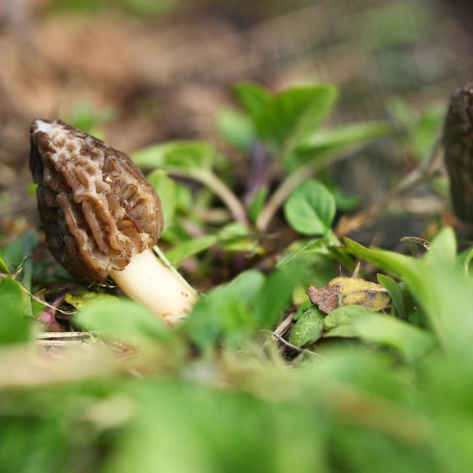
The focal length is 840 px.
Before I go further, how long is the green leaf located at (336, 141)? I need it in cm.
2.9 cm
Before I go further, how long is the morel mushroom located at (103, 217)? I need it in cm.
4.7 cm
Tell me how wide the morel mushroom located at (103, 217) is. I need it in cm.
2.2 cm
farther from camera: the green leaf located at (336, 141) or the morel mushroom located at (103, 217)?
the green leaf
